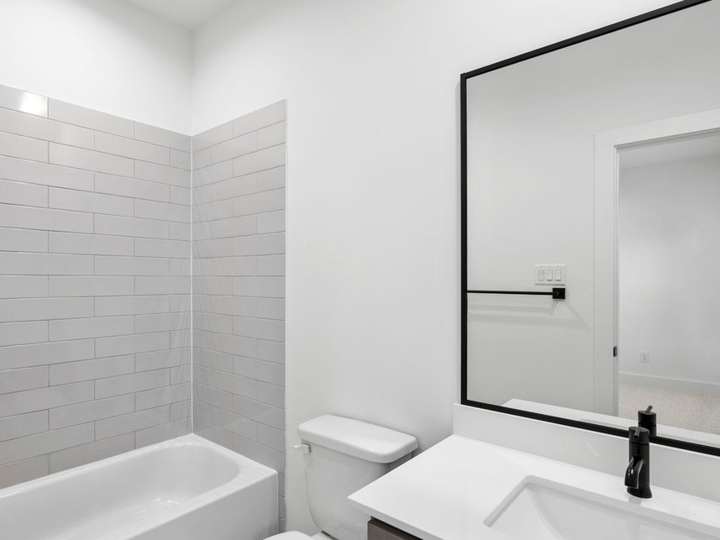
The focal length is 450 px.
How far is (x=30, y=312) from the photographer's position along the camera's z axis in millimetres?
1840

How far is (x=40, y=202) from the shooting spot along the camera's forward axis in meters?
1.89

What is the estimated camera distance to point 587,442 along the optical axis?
126 cm

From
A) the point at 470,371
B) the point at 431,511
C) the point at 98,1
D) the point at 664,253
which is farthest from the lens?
the point at 98,1

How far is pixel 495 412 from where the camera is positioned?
1426mm

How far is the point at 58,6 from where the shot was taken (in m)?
1.98

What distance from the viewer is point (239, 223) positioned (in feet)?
7.30

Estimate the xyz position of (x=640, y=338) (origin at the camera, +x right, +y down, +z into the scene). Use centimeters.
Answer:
(72, 18, 125)

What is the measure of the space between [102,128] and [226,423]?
5.26ft

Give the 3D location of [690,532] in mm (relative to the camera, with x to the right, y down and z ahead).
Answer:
(681, 548, 995)

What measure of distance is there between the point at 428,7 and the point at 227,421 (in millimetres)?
2041

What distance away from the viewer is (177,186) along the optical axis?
244cm

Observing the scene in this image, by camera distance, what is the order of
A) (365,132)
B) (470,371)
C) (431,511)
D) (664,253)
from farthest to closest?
1. (365,132)
2. (470,371)
3. (664,253)
4. (431,511)

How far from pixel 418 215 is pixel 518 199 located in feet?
1.11

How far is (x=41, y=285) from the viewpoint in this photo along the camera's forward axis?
188cm

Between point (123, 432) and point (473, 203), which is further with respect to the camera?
point (123, 432)

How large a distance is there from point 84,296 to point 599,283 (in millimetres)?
2092

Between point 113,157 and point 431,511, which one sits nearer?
point 431,511

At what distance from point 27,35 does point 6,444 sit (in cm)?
177

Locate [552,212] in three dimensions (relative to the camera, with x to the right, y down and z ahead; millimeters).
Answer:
(551, -164, 1380)

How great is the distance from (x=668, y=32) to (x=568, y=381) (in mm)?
926

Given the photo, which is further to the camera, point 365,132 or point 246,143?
point 246,143

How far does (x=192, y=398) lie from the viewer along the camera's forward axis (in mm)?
2477
